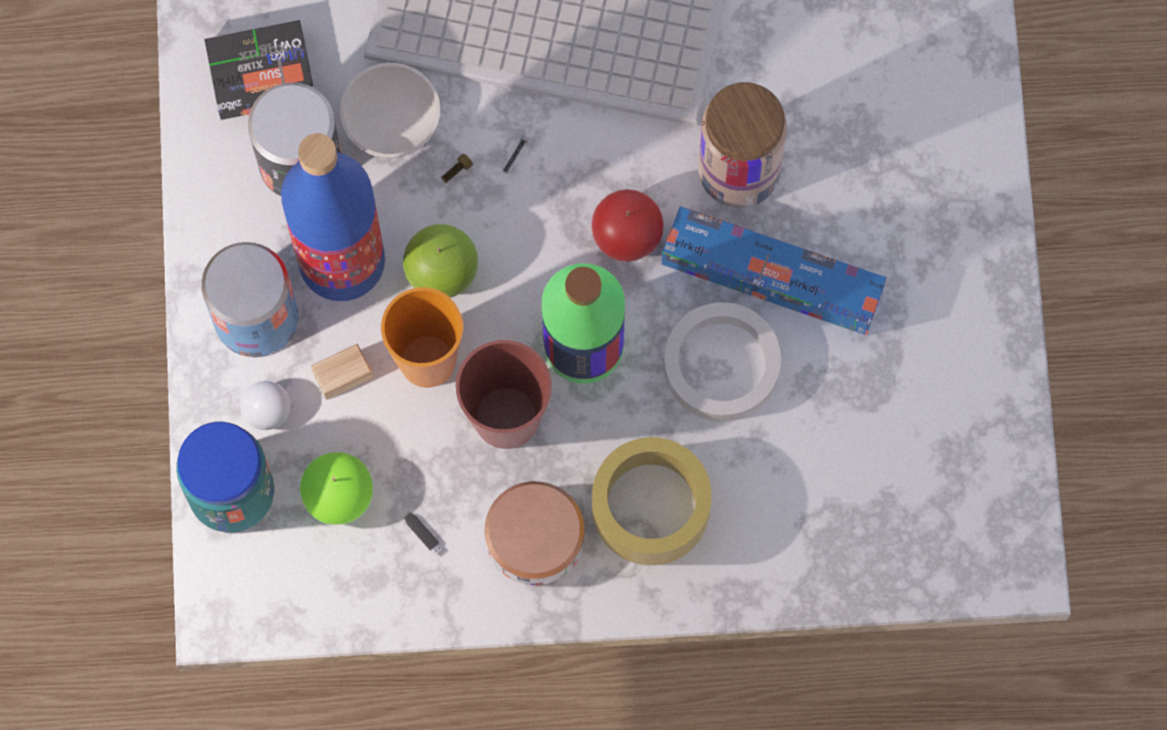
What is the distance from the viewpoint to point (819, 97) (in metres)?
3.293

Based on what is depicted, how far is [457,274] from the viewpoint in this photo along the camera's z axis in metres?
3.197

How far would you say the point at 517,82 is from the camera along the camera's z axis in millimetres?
3283

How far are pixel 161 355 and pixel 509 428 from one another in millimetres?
849

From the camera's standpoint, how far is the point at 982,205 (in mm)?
3267

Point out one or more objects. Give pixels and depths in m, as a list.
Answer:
- block (342, 371): 3.204 m

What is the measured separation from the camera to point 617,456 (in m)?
3.159

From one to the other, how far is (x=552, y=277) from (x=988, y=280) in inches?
15.88

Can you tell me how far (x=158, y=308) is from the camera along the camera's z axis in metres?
3.979

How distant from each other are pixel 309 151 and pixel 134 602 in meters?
1.052

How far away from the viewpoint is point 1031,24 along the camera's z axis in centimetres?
406.0

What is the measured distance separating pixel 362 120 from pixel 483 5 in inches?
5.88

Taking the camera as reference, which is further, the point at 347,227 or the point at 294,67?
the point at 294,67

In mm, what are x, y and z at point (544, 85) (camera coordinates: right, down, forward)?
(-34, -246, 3282)

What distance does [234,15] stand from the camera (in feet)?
10.874

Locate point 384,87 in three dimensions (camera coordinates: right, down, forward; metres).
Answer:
(-0.176, -0.245, 3.287)
